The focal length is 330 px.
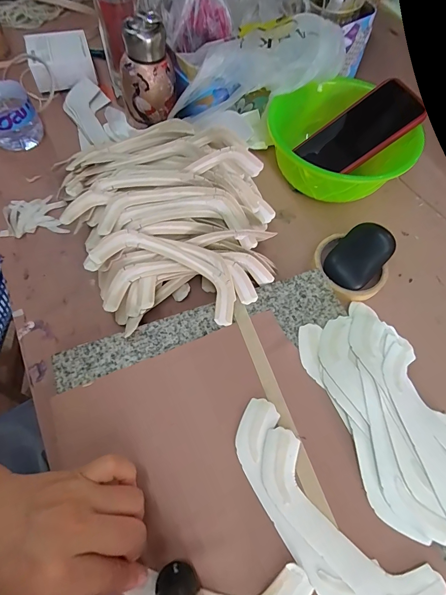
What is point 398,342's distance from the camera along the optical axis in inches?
13.24

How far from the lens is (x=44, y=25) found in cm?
63.2

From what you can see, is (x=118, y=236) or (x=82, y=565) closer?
(x=82, y=565)

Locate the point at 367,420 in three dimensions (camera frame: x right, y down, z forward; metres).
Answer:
(0.127, 0.108, 0.293)

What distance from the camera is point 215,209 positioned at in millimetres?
355

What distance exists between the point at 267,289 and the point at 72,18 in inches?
28.39

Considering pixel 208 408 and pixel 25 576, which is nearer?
pixel 25 576

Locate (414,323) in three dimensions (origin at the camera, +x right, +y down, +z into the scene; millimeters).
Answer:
(221, 30, 387)

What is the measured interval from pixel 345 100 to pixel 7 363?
3.215 ft

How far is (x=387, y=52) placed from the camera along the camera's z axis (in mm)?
530

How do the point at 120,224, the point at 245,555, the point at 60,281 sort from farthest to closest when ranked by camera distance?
the point at 60,281 → the point at 120,224 → the point at 245,555

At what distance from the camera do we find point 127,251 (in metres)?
0.353

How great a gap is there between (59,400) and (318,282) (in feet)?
0.941

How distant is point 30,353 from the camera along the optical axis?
348 millimetres

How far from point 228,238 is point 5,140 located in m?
0.354

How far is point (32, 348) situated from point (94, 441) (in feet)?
0.422

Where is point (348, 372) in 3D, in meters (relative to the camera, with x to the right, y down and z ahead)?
(0.117, 0.070, 0.312)

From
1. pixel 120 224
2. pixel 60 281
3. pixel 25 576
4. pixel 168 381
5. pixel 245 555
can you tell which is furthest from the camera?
pixel 60 281

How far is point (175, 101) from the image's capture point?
1.495ft

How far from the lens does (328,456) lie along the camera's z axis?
0.961 feet

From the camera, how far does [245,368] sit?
322 millimetres

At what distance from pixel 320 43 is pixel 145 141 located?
0.789 feet

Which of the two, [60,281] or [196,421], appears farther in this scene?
[60,281]
